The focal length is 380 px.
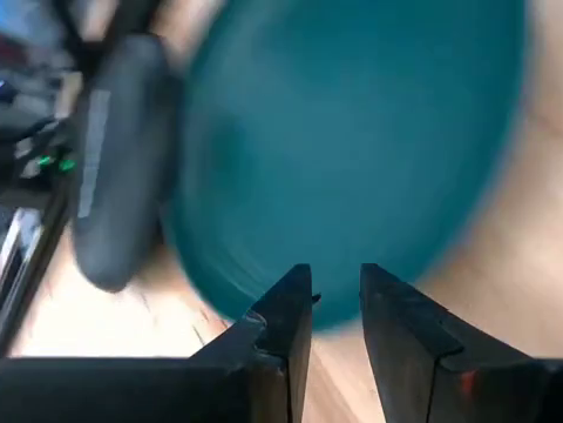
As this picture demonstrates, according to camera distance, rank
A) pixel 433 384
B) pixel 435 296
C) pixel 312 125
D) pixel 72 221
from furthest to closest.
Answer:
pixel 72 221 > pixel 312 125 > pixel 435 296 > pixel 433 384

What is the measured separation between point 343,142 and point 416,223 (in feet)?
0.176

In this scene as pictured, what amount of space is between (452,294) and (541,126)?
0.215 feet

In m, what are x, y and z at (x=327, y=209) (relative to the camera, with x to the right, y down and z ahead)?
(0.022, -0.001, 0.179)

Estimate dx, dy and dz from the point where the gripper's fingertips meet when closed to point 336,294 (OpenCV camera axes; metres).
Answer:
(0.007, 0.016, 0.057)

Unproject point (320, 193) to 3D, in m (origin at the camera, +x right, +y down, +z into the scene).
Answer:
(0.019, -0.009, 0.183)

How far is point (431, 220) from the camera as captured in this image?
14.4 cm

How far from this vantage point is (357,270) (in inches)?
6.37

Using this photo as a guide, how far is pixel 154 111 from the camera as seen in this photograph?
246 millimetres

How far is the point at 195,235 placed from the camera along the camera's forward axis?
0.751 ft

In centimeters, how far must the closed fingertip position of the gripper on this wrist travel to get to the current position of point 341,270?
5.9

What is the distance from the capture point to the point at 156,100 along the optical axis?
9.74 inches

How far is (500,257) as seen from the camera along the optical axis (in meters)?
0.126

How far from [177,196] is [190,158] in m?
0.026

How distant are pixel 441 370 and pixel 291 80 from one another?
0.178m

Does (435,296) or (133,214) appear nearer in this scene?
(435,296)

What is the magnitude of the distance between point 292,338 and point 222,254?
0.158 m

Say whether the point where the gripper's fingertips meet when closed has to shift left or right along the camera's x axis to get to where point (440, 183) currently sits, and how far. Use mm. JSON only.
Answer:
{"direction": "right", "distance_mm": 44}

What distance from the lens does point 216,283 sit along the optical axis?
210mm

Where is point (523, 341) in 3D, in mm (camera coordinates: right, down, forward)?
(79, 42, 118)

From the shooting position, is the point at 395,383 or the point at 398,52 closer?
the point at 395,383

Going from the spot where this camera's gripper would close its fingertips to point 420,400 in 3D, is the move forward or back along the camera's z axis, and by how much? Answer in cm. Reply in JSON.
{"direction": "back", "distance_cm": 4.2}

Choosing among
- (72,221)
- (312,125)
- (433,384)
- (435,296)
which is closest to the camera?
(433,384)

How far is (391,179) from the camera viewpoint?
0.159 m

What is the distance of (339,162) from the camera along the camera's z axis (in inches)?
7.00

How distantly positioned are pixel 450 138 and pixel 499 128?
0.68 inches

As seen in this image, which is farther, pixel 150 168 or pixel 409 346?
pixel 150 168
